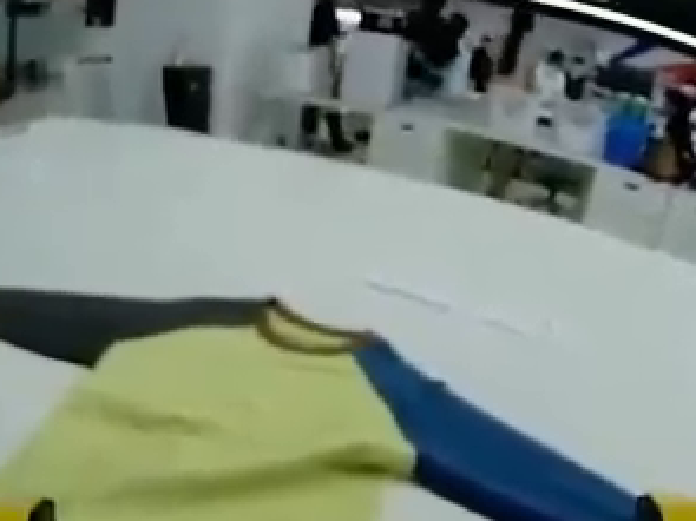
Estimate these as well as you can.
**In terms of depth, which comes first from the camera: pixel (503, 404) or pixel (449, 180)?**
pixel (503, 404)

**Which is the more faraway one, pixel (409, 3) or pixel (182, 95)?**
pixel (409, 3)

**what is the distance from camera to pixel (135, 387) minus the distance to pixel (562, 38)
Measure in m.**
-5.41

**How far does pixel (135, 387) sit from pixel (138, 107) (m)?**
3.19

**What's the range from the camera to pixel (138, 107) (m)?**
3.11

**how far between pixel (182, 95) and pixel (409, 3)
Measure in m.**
4.68

